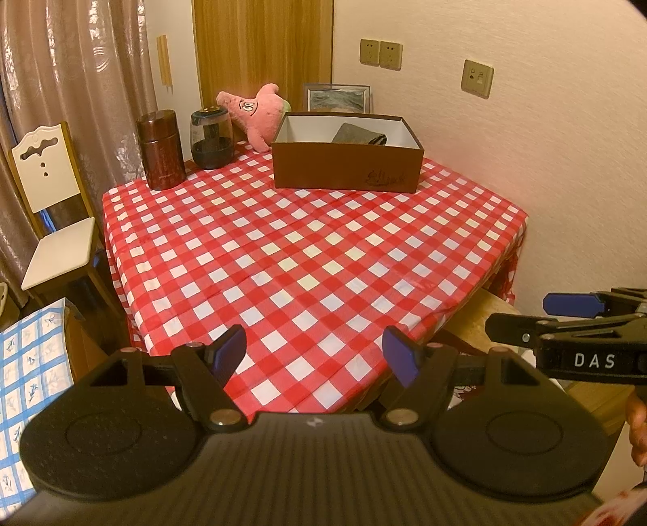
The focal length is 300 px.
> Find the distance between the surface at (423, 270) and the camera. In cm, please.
49.6 cm
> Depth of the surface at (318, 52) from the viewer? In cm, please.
88.3 cm
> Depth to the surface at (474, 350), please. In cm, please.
60.0 cm
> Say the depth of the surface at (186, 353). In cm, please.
9.1 cm
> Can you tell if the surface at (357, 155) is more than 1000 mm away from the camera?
no
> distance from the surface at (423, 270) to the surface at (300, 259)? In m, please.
0.213 m
